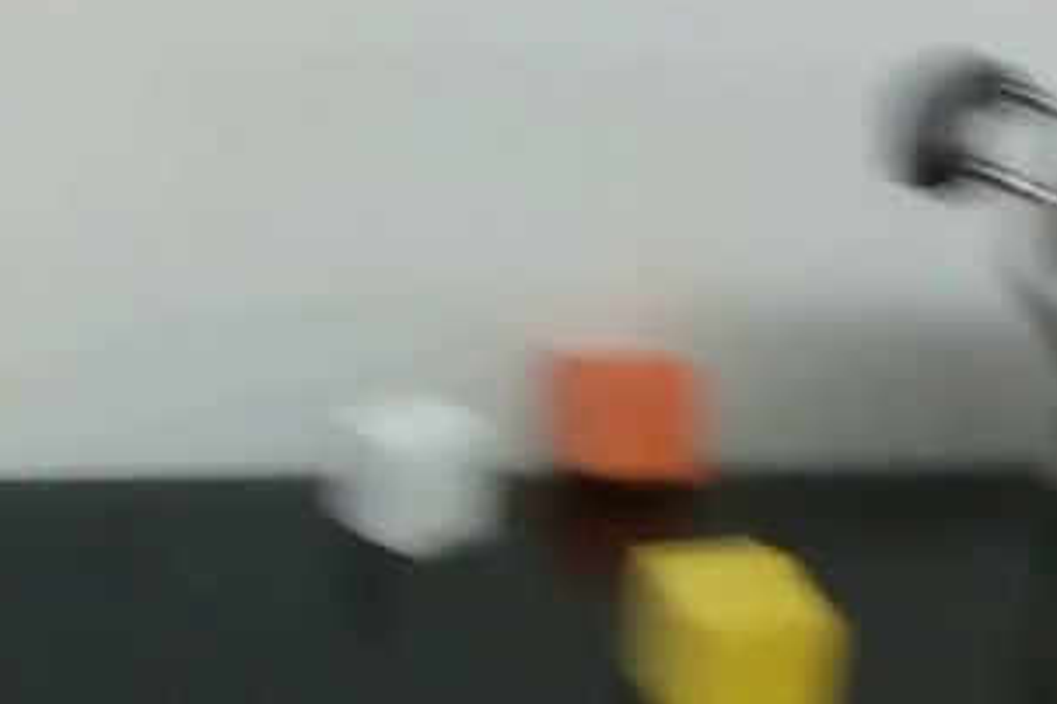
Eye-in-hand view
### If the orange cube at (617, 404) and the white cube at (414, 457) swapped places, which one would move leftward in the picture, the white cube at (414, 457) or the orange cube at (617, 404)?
the orange cube

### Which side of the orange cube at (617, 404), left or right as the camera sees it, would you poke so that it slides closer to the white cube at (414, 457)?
right

